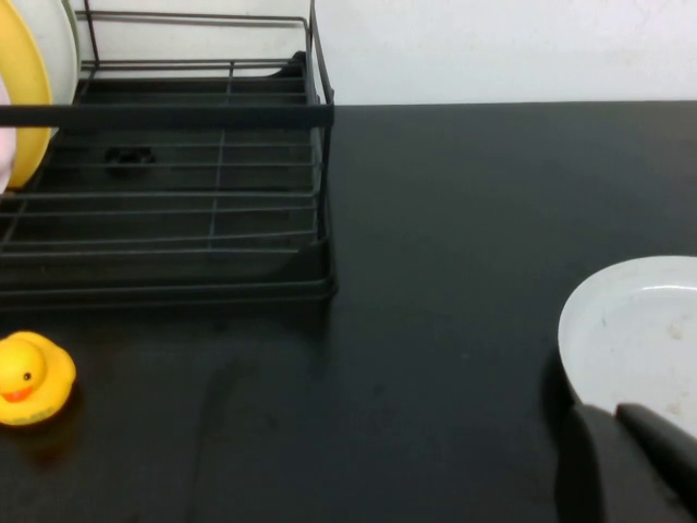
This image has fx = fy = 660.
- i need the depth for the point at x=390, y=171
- 57.3cm.
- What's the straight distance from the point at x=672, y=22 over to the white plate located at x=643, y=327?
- 42.7cm.
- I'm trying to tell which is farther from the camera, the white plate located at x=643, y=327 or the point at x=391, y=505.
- The white plate located at x=643, y=327.
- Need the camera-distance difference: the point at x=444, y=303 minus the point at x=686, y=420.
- 7.0cm.
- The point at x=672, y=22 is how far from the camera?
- 69.6cm.
